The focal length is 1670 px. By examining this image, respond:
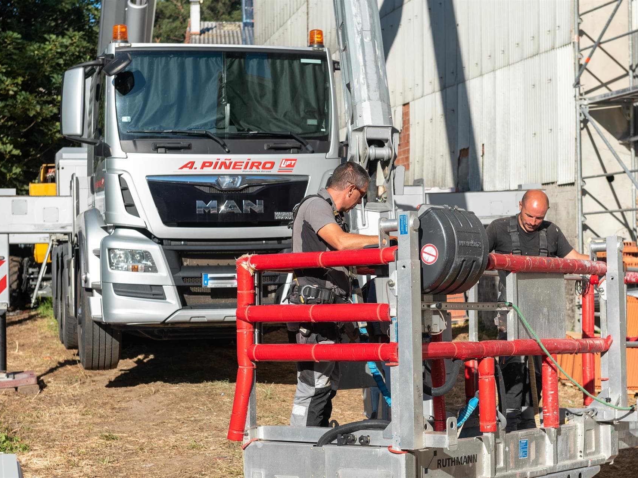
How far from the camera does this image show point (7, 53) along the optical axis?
3726 cm

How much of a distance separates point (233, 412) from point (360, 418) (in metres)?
6.31

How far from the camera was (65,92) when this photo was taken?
14975mm

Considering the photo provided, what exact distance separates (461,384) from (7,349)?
7.86 meters

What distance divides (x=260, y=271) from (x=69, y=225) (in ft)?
36.9

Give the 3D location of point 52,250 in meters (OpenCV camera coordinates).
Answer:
(-4.20, 0.18, 26.28)

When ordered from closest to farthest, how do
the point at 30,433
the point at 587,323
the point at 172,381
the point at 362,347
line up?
the point at 362,347, the point at 587,323, the point at 30,433, the point at 172,381

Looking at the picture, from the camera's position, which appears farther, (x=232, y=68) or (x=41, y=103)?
(x=41, y=103)

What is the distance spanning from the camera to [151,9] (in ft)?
70.2

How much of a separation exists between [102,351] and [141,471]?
221 inches

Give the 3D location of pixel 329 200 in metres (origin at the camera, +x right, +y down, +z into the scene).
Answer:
(0.06, -0.24, 10.14)

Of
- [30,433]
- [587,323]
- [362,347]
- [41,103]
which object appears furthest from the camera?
[41,103]

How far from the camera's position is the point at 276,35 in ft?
173

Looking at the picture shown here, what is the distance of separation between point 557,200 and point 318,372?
47.8 ft

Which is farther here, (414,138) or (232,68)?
(414,138)

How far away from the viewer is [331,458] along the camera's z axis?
7840mm

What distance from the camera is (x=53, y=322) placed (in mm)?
28178

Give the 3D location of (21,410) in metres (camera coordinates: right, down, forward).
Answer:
(-2.72, 1.57, 15.27)

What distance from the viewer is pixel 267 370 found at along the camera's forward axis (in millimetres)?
19470

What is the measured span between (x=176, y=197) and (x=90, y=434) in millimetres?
2544

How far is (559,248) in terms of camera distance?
12.1 metres

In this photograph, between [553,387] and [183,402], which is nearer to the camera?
[553,387]

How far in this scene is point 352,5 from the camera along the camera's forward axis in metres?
16.9
